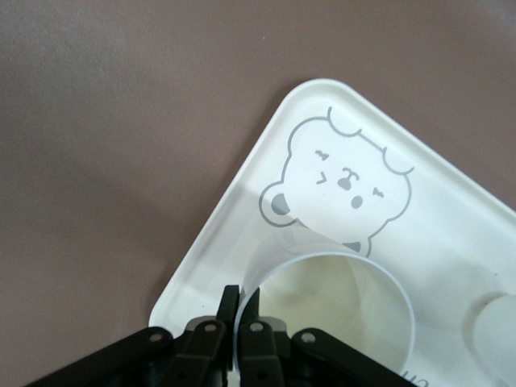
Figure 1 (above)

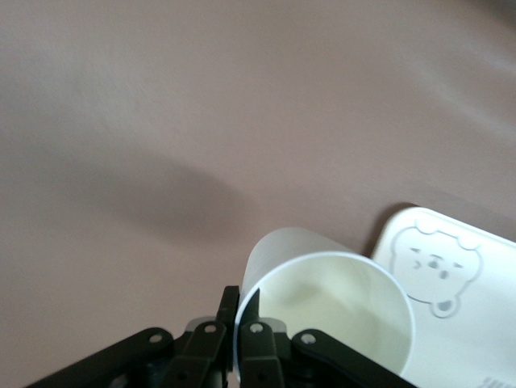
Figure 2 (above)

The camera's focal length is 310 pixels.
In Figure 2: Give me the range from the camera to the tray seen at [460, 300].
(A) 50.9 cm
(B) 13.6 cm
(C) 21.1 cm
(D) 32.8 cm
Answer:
D
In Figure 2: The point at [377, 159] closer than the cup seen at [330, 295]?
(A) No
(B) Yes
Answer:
A
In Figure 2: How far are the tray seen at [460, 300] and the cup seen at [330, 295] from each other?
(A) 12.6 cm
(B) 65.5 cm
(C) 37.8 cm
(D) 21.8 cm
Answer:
D
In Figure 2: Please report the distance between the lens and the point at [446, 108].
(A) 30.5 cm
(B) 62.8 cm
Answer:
A
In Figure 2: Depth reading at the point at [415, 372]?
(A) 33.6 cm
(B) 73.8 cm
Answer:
A
